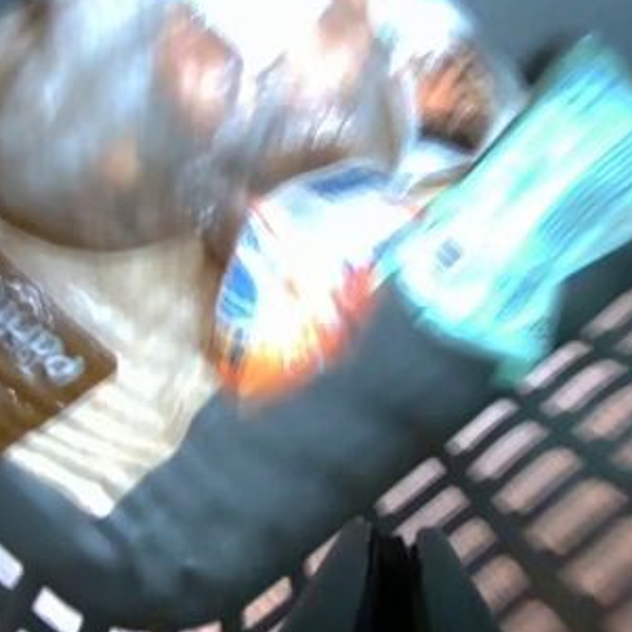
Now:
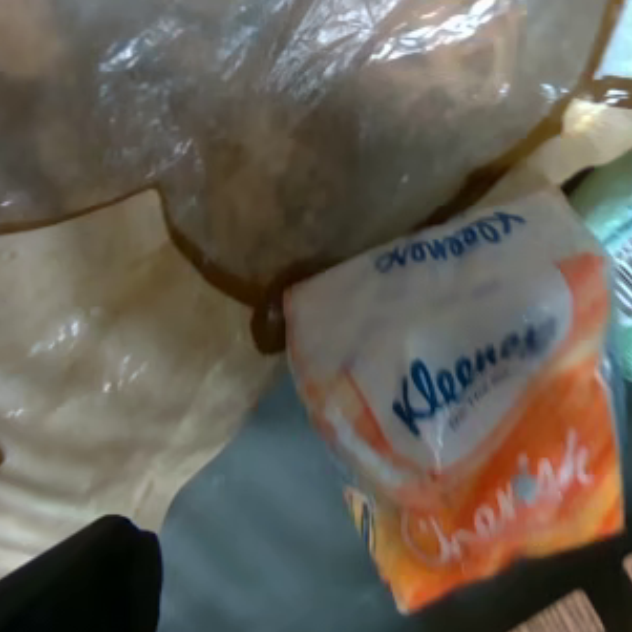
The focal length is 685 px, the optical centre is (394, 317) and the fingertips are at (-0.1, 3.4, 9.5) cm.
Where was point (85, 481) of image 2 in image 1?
[154, 388]
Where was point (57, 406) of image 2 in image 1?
[148, 337]
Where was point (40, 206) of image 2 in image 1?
[141, 237]
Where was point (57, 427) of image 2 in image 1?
[147, 350]
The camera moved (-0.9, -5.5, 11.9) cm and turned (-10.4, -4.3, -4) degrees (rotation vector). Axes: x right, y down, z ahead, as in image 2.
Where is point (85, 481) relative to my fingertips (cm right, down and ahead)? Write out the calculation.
Match in image 1: (154, 388)
Lens distortion: small
Without the rotation = (154, 388) rotated by (10.4, 4.3, 4) degrees = (211, 248)
Disparity in y = 248 − 481 = -233 px
Pixels from centre = 248 − 317 = -69 px
Depth = (focal length × move down − pixels from centre × move ahead) ÷ disparity = (685 × (-5.5) − (-69) × 11.9) ÷ (-233) = (-3767.5 − (-821.1)) ÷ (-233) = -2946.4 ÷ (-233) = 12.6 cm
Right of the camera = (x − centre x) × depth ÷ focal length = (85 − 394) × 12.6 ÷ 685 = -5.7 cm
Down from the camera = (y − centre y) × depth ÷ focal length = (481 − 317) × 12.6 ÷ 685 = 3.0 cm
From the fingertips = (right, down, depth) − fingertips = (-5.7, 3.0, 12.6) − (-0.1, 3.4, 9.5) = (-5.6, -0.4, 3.1) cm
Would the fingertips close on that exact spot? no
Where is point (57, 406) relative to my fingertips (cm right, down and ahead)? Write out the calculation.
Match in image 1: (148, 337)
Lens distortion: small
Without the rotation = (148, 337) rotated by (10.4, 4.3, 4) degrees = (205, 198)
Disparity in y = 198 − 406 = -208 px
Pixels from centre = 198 − 317 = -119 px
Depth = (focal length × move down − pixels from centre × move ahead) ÷ disparity = (685 × (-5.5) − (-119) × 11.9) ÷ (-208) = (-3767.5 − (-1416.1)) ÷ (-208) = -2351.4 ÷ (-208) = 11.3 cm
Right of the camera = (x − centre x) × depth ÷ focal length = (57 − 394) × 11.3 ÷ 685 = -5.6 cm
Down from the camera = (y − centre y) × depth ÷ focal length = (406 − 317) × 11.3 ÷ 685 = 1.5 cm
From the fingertips = (right, down, depth) − fingertips = (-5.6, 1.5, 11.3) − (-0.1, 3.4, 9.5) = (-5.5, -1.9, 1.8) cm
Would the fingertips close on that exact spot? no
